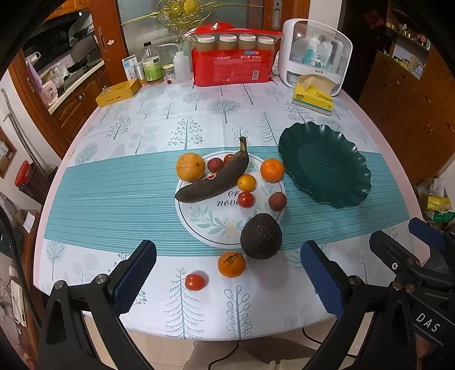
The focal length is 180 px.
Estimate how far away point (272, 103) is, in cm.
47.3
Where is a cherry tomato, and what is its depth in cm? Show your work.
Pixel: (245, 199)
Opposite edges: (237, 199), (254, 199)
Size in the image = 254 − 237 = 17 px
Real size ≈ 2.9 cm
Depth = focal length × real size ÷ size in the image = 180 × 2.9 ÷ 17 = 30.7 cm
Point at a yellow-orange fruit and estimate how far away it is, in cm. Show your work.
Pixel: (189, 167)
Opposite edges: (175, 167), (205, 167)
Size in the image = 205 − 175 = 30 px
Real size ≈ 5.2 cm
Depth = focal length × real size ÷ size in the image = 180 × 5.2 ÷ 30 = 31.2 cm
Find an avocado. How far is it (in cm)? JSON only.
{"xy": [260, 236], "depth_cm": 22.2}
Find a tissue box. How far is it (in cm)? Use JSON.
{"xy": [313, 96], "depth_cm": 42.7}
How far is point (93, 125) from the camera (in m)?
0.458
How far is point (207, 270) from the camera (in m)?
0.248
